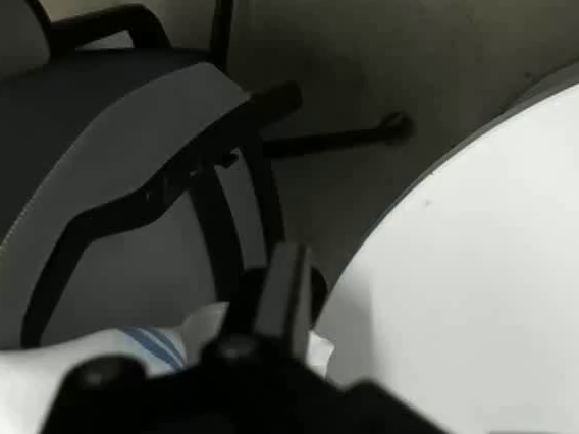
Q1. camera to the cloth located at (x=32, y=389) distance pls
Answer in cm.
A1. 43.3 centimetres.

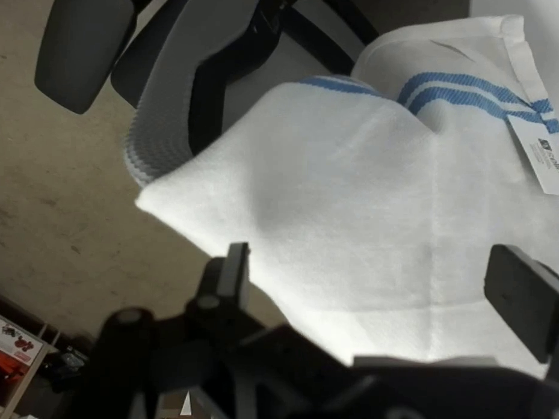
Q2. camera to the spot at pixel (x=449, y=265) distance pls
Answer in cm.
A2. 19.4 centimetres.

